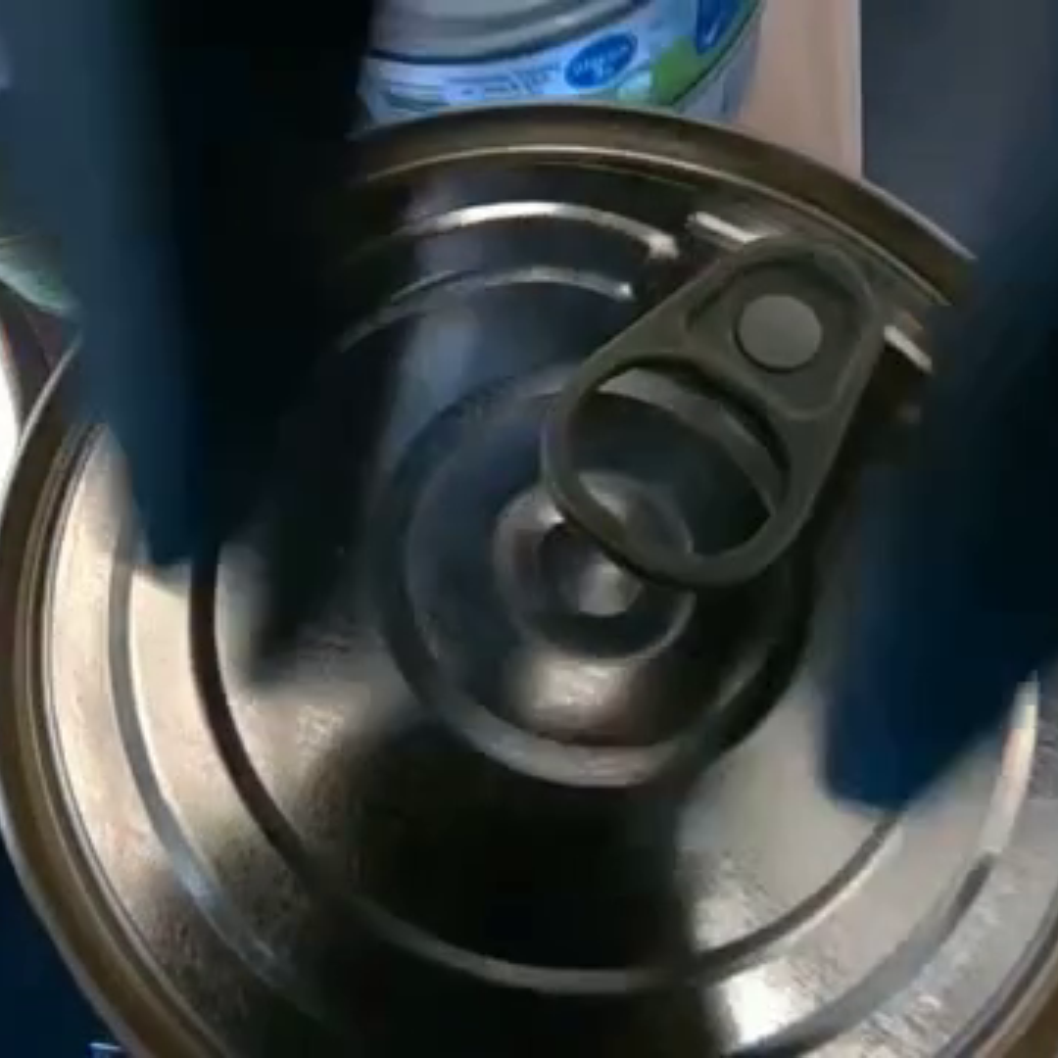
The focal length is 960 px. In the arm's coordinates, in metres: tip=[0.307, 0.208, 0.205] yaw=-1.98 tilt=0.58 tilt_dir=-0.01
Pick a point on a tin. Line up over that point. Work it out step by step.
Tin: at (442, 824)
Where the gripper would land: (533, 704)
Offset right in the image ≈ 0.000 m
Offset up in the image ≈ -0.009 m
Image right, in the arm's axes = (cos(yaw), sin(yaw)) = (cos(-1.98), sin(-1.98)) = (-0.398, -0.917)
Image up, in the arm's axes = (-sin(yaw), cos(yaw)) = (0.917, -0.398)
Move = offset right × image right + offset up × image up = 0.000 × (-0.398, -0.917) + (-0.009) × (0.917, -0.398) = (-0.008, 0.004) m
New position = tip + move = (0.307, 0.208) + (-0.008, 0.004) = (0.299, 0.212) m
Distance to move = √((-0.008)² + 0.004²) = 0.009 m
Lined up already (within 0.02 m)? 0.009 < 0.02, so yes
